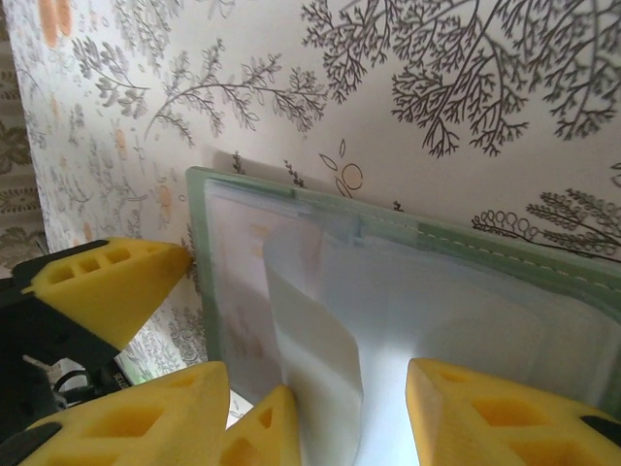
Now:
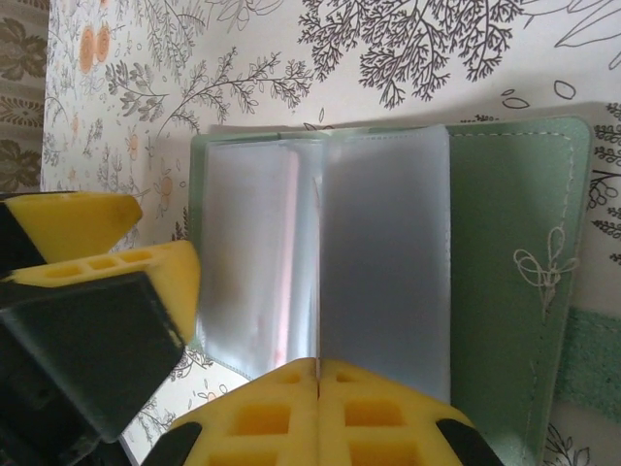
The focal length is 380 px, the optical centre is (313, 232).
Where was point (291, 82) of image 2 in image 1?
[299, 97]
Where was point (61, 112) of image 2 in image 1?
[36, 89]
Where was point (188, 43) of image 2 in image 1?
[162, 26]
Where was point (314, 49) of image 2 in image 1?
[326, 57]
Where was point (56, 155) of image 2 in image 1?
[42, 138]
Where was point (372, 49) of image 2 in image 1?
[409, 68]
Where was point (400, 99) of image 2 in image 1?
[451, 146]
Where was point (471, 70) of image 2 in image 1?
[562, 123]
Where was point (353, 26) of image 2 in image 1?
[380, 32]
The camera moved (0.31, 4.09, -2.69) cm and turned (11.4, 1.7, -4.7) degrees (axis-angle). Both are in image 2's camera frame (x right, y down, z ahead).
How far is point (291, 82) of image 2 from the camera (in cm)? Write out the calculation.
In image 1: (299, 97)
Lens distortion: small
Without the rotation = (299, 97) rotated by (-11.4, -1.7, 4.7) degrees = (296, 176)
Shift in y = 176 - 82 = 94 px
Pixels from centre = 176 - 232 = -56 px
Depth = (focal length * move down - pixels from centre * move ahead) / shift = (380 * 4.09 - (-56) * (-2.69)) / 94 = (1554.2 - 150.64) / 94 = 1403.56 / 94 = 14.9 cm
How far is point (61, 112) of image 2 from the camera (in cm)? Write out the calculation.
In image 1: (36, 89)
Lens distortion: small
Without the rotation = (36, 89) rotated by (-11.4, -1.7, 4.7) degrees = (44, 147)
Shift in y = 147 - 112 = 35 px
Pixels from centre = 147 - 232 = -85 px
Depth = (focal length * move down - pixels from centre * move ahead) / shift = (380 * 4.09 - (-85) * (-2.69)) / 35 = (1554.2 - 228.65) / 35 = 1325.55 / 35 = 37.9 cm
